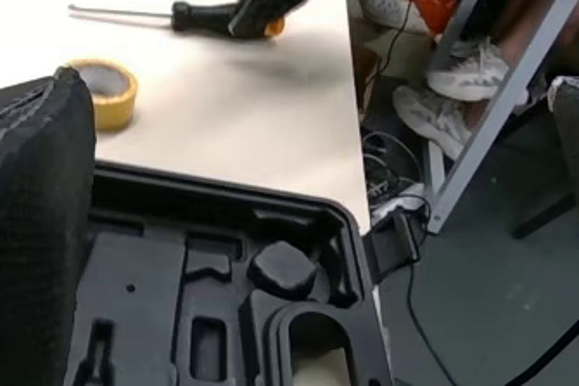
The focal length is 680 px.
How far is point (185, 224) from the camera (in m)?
0.31
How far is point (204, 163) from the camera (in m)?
0.38
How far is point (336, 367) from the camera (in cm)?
27.9
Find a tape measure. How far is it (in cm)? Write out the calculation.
Pixel: (113, 85)
Edge pixels: (95, 59), (126, 125)
Size in pixels = √((126 − 95)² + (125 − 59)²) = 73 px
True size ≈ 4.1 cm
Distance = focal length × true size / size in pixels = 680 × 4.1 / 73 = 38.2 cm
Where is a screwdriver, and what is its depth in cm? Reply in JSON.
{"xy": [189, 18], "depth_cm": 47.5}
